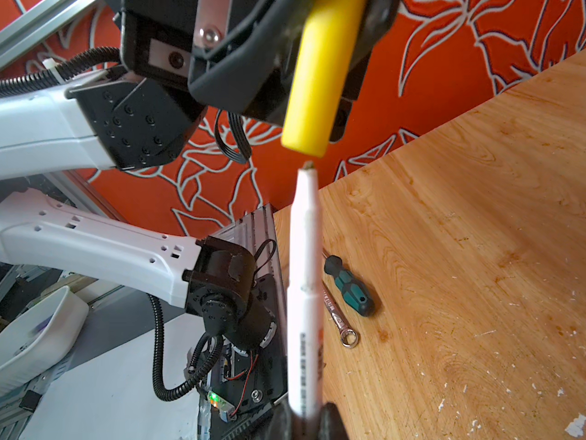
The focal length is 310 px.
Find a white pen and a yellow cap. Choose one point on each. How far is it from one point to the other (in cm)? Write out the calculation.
White pen: at (305, 282), depth ≈ 8.1 cm
Yellow cap: at (317, 82), depth ≈ 6.6 cm
Difference in the image plane ≈ 4.2 cm
Depth difference = 8.1 - 6.6 = 1.5 cm
Straight-line distance = √(difference in the image plane² + depth difference²) = √(4.2² + 1.5²) = 4.5 cm
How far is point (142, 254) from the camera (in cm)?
32.5
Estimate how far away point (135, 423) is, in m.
0.436
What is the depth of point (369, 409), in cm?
31.8
